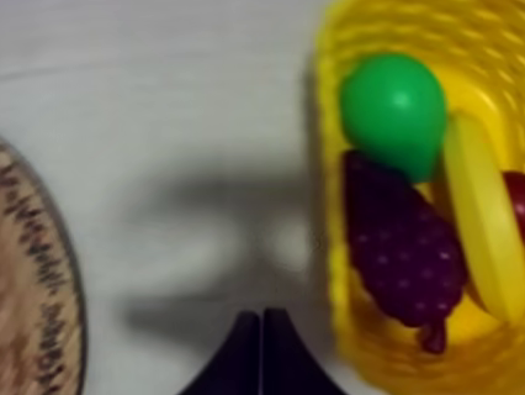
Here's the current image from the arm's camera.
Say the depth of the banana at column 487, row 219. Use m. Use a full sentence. Measured from the camera, the banana at column 487, row 219 is 0.253 m away.
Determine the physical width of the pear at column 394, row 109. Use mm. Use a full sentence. The breadth of the pear at column 394, row 109 is about 67 mm.
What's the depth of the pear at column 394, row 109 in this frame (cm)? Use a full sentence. The pear at column 394, row 109 lies at roughly 25.7 cm from the camera.
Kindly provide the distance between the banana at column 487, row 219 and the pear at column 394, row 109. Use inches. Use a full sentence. As the crow flies, the banana at column 487, row 219 to the pear at column 394, row 109 is 3.2 in.
